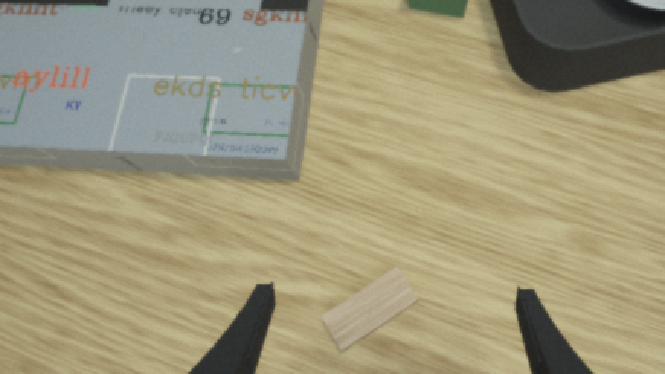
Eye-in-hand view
How far do you have to raise or lower the gripper, in its own frame, to point straight at the block at <369, 309>? Answer in a sentence. In the gripper's own frame, the block at <369, 309>'s up/down displacement from the approach line is 128 millimetres down.
camera to the block at <369, 309> distance pls
Answer in a sentence. From the lens, the block at <369, 309> is about 336 millimetres away.
Where do I need to move, side to side and up and down, to be pointing at pixel <638, 348>? Answer in a sentence. Lining the jaws up with pixel <638, 348> requires a translation of 140 millimetres right and 145 millimetres down.
what sideways move puts the gripper in line with the block at <369, 309>? Answer in a sentence. The left/right gap between the gripper fingers and the block at <369, 309> measures 17 millimetres left.
How far in front of the end effector tip, along its axis, is the box at <122, 55>? Answer in a sentence. In the gripper's forward direction, the gap from the tips to the box at <122, 55> measures 244 millimetres.
